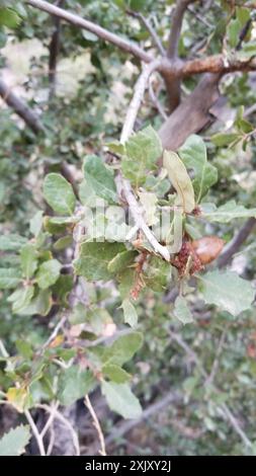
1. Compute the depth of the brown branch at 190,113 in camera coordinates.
0.600 m
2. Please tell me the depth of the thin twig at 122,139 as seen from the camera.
0.455 m
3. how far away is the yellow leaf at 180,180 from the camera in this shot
0.393 m
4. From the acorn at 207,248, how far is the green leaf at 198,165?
0.043 m
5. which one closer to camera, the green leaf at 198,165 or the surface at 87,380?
the green leaf at 198,165
